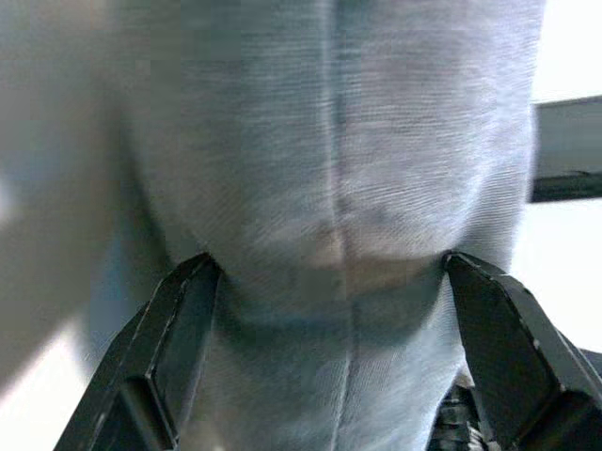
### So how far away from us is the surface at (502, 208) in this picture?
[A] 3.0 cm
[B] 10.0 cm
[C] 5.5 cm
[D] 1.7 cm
[B]

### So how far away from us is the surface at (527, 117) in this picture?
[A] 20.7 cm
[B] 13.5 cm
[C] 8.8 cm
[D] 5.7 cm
[C]

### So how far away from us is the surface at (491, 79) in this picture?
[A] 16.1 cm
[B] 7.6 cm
[B]

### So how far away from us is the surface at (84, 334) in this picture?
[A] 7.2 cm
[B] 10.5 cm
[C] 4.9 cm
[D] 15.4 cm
[B]

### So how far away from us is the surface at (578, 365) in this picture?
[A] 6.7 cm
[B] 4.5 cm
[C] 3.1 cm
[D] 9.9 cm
[A]

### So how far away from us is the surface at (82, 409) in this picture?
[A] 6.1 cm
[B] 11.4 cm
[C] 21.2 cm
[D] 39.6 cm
[A]

